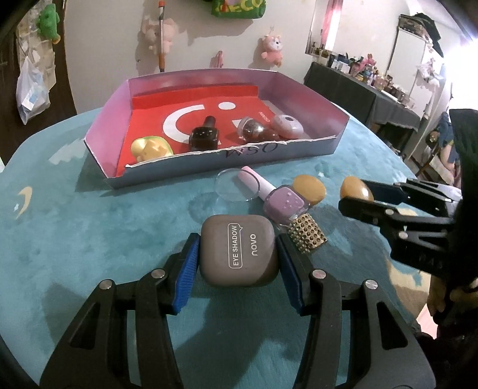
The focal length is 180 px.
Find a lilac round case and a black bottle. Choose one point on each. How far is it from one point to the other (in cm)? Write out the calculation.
Lilac round case: at (288, 124), depth ~ 24.7 cm
Black bottle: at (205, 136), depth ~ 20.9 cm
Difference in the image plane ~ 11.7 cm
Depth difference = 24.7 - 20.9 = 3.8 cm
Total distance = sqrt(difference in the image plane**2 + depth difference**2) = sqrt(11.7**2 + 3.8**2) = 12.3 cm
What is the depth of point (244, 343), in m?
0.096
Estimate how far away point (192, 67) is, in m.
1.001
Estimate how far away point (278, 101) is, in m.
0.365
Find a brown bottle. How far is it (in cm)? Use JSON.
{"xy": [254, 130], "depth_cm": 23.0}
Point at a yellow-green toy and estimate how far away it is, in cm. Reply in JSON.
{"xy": [151, 148], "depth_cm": 14.9}
